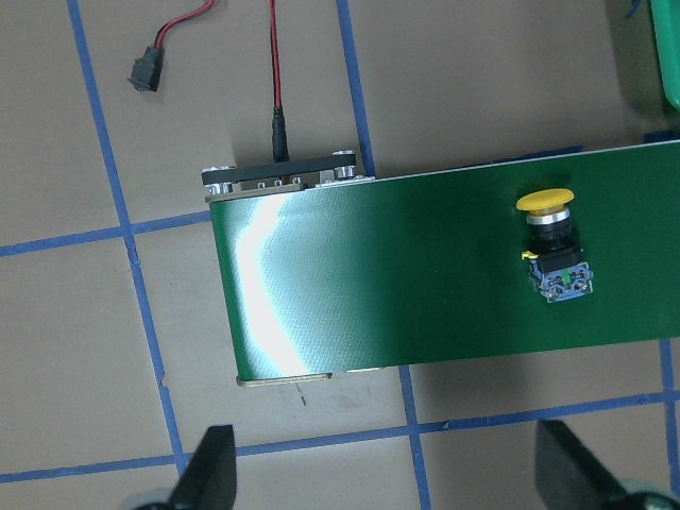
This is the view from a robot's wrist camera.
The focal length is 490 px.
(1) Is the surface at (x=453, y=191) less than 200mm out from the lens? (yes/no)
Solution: no
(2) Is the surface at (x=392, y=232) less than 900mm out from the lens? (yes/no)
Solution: yes
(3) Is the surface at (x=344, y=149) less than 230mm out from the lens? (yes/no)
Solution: no
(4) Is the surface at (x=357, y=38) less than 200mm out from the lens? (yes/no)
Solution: no
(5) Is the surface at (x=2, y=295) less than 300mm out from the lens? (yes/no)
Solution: no
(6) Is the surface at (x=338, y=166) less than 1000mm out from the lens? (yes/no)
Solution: yes
